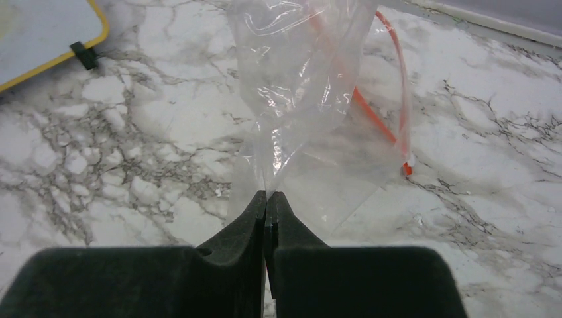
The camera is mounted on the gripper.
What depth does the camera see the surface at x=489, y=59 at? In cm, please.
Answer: Roughly 33.8 centimetres.
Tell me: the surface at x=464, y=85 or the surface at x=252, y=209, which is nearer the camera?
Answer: The surface at x=252, y=209.
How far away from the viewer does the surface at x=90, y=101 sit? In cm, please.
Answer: Roughly 35.2 centimetres.
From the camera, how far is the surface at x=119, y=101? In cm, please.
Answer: Roughly 35.0 centimetres.
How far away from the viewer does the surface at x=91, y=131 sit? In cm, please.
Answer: Roughly 34.0 centimetres.
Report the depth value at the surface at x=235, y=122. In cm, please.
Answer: Roughly 33.2 centimetres.
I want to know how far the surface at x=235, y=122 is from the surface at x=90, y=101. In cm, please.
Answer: Roughly 18.7 centimetres.
